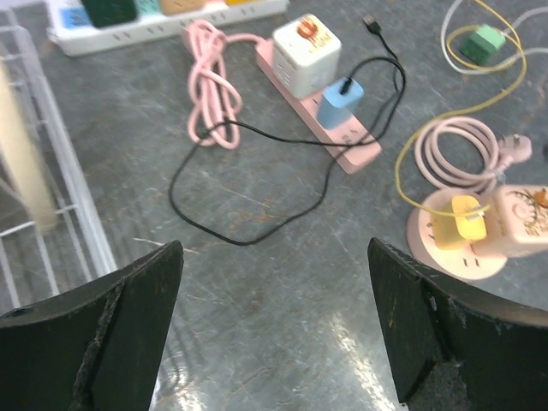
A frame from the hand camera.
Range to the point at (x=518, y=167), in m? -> Approx. 0.421 m.
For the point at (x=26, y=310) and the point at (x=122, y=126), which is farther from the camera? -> The point at (x=122, y=126).
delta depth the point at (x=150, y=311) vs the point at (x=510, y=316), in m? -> Approx. 0.045 m.
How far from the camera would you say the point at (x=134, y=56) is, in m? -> Approx. 0.427 m.
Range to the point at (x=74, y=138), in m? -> Approx. 0.377 m.
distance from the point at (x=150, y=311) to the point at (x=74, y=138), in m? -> Approx. 0.344 m.
